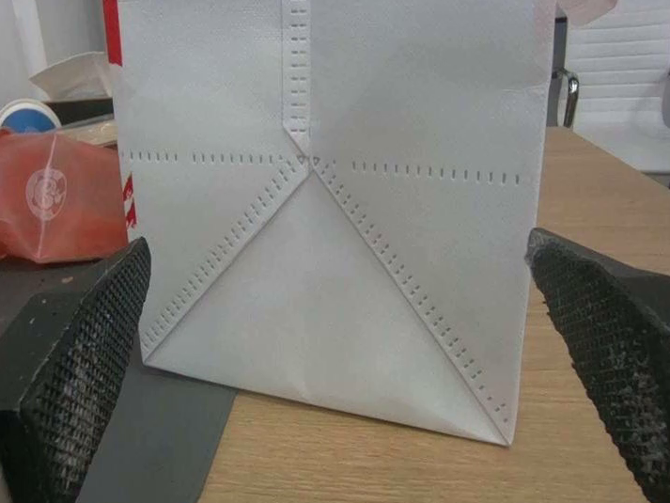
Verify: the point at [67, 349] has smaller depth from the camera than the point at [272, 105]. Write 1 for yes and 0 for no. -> 1
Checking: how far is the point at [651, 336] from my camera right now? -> 8.8 cm
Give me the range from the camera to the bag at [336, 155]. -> 20.0 cm
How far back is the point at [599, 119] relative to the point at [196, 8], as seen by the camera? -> 207.6 cm
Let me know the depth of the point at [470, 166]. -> 18.6 cm
